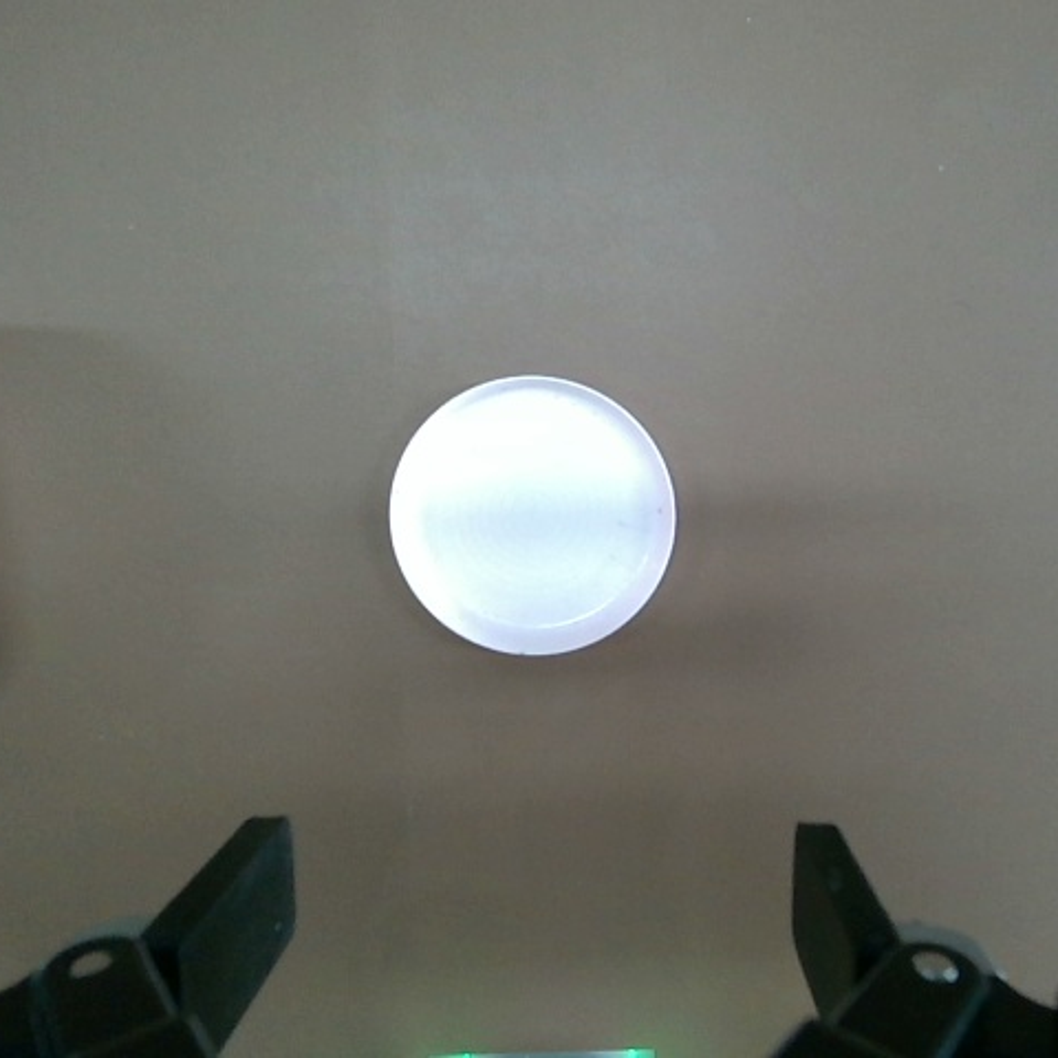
Question: Tell me the distance from the viewpoint to the thing @ (532,512). Measure in cm. No need to be exact. Return JSON.
Answer: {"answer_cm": 57}

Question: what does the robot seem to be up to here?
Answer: getting ready to pick something up

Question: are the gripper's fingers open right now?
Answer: yes, they're spread apart

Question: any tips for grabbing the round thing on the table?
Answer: center the gripper over it and close gently on opposite sides of its rim.

Question: How wide is the thing @ (532,512), so I know how far to open the claw? Measure in cm. No need to be exact. Return JSON.
Answer: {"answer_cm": 19}

